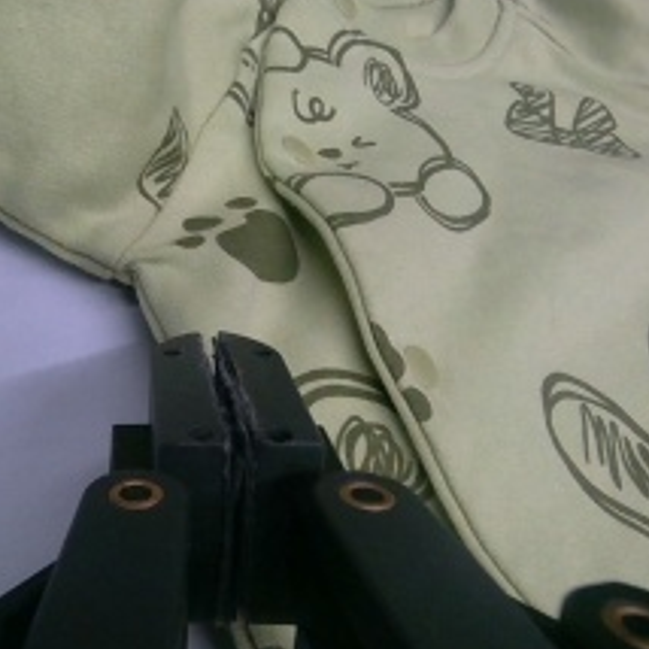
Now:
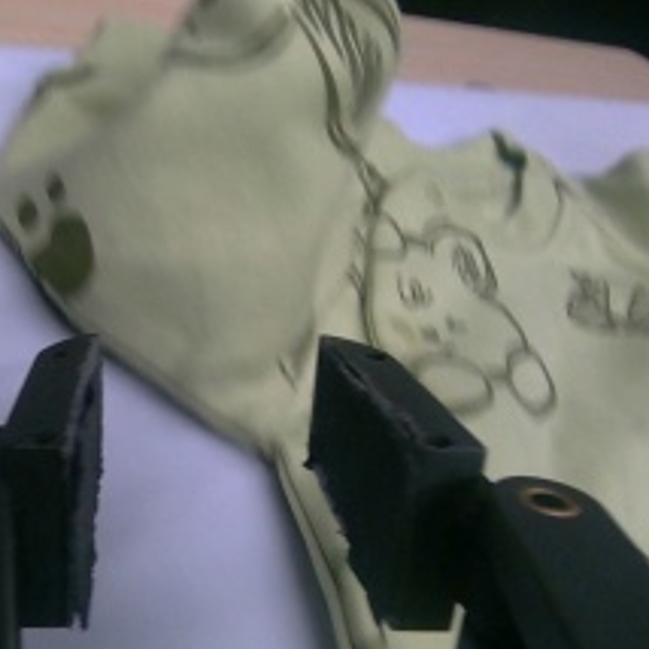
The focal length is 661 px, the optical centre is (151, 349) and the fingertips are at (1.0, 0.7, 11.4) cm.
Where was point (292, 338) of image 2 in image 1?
[149, 153]
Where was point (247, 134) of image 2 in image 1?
out of view
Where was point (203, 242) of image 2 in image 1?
[11, 37]
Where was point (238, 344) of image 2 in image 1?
[77, 161]
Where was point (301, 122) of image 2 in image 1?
out of view
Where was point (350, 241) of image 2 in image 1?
[234, 55]
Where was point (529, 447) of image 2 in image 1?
[442, 261]
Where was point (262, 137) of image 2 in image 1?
out of view
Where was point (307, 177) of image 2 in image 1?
out of view
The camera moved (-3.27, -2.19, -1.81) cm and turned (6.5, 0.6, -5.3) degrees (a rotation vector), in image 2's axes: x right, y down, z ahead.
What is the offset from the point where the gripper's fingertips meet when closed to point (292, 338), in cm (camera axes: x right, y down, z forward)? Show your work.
In image 1: (149, 153)
Lens distortion: small
Corrected for the turn = (149, 153) rotated by (-6.5, -0.6, 5.3) degrees = (156, 232)
Disparity in x = 156 - 292 = -136 px
Pixels from centre = 156 - 151 = 5 px
Depth = (focal length * move right - pixels from centre * move ahead) / disparity = (661 * (-3.27) - 5 * (-1.81)) / (-136) = (-2161.47 - (-9.05)) / (-136) = -2152.42 / (-136) = 15.8 cm
Right of the camera = (x - centre x) * depth / focal length = (292 - 151) * 15.8 / 661 = 3.4 cm
Down from the camera = (y - centre y) * depth / focal length = (338 - 349) * 15.8 / 661 = -0.3 cm
Offset = (right, down, depth) - fingertips = (3.4, -0.3, 15.8) - (1.0, 0.7, 11.4) = (2.4, -1.0, 4.4) cm
Between the fingers? no
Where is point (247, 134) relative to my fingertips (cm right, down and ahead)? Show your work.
In image 1: out of view, so can't triangulate
Depth by eye ~ 13.6 cm
Right of the camera = (x - centre x) * depth / focal length = (247 - 151) * 13.6 / 661 = 2.0 cm
Down from the camera = (y - centre y) * depth / focal length = (134 - 349) * 13.6 / 661 = -4.4 cm
Offset = (right, down, depth) - fingertips = (2.0, -4.4, 13.6) - (1.0, 0.7, 11.4) = (1.0, -5.1, 2.2) cm
Between the fingers? no
